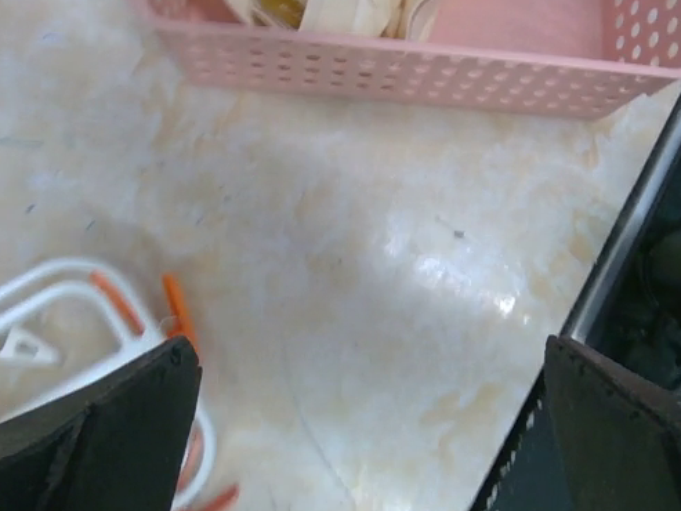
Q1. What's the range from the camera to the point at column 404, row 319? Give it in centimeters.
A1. 35.6

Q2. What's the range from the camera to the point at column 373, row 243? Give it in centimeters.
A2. 36.1

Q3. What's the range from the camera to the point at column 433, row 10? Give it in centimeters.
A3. 36.6

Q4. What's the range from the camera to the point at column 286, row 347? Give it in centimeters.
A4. 34.7

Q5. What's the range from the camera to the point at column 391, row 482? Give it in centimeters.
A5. 34.0

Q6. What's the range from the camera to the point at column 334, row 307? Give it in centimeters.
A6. 35.3

